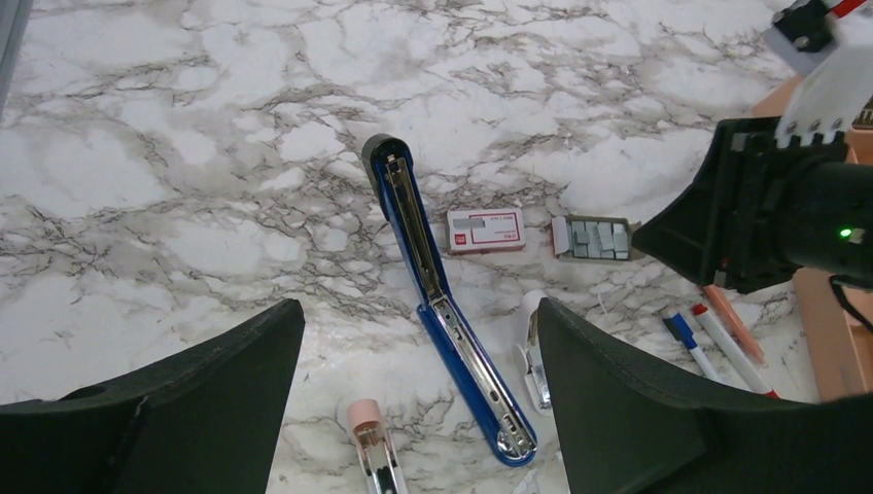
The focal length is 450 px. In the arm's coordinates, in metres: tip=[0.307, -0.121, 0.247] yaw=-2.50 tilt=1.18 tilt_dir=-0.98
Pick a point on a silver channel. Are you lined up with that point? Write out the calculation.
Silver channel: at (517, 443)
Going straight down, the gripper lands at: (397, 360)
Error right in the picture ≈ 0.092 m
Error up in the picture ≈ -0.062 m
Picture right, in the arm's axes = (cos(yaw), sin(yaw)) = (cos(-2.50), sin(-2.50)) = (-0.801, -0.598)
Picture up, in the arm's axes = (-sin(yaw), cos(yaw)) = (0.598, -0.801)
Move = error right · picture right + error up · picture up = 0.092 · (-0.801, -0.598) + (-0.062) · (0.598, -0.801) = (-0.111, -0.005) m
Target = tip + move = (0.307, -0.121) + (-0.111, -0.005) = (0.196, -0.126) m
Length of the move = √((-0.111)² + (-0.005)²) = 0.111 m
Lined up (within 0.02 m)? 0.111 ≥ 0.02, so no
